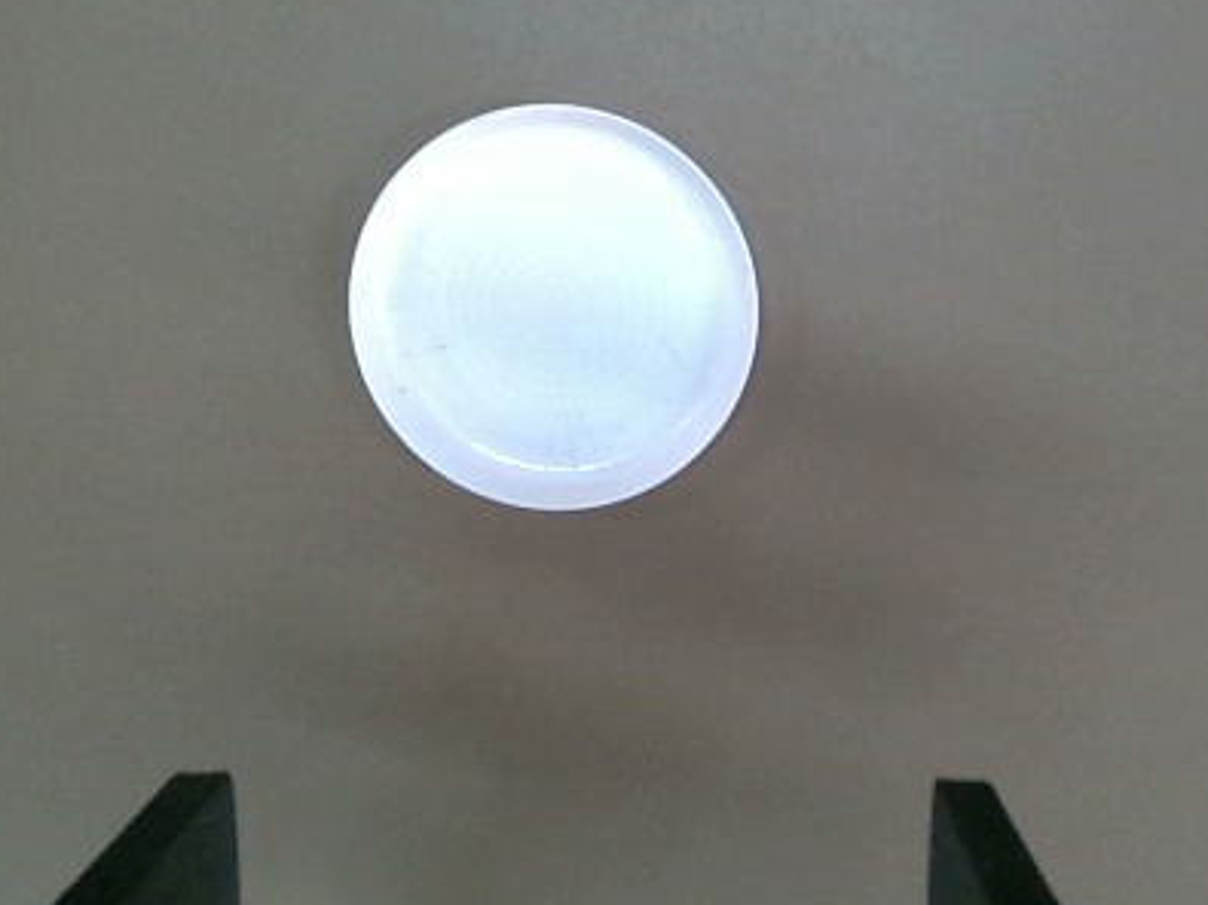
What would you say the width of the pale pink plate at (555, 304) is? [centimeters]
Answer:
18.6
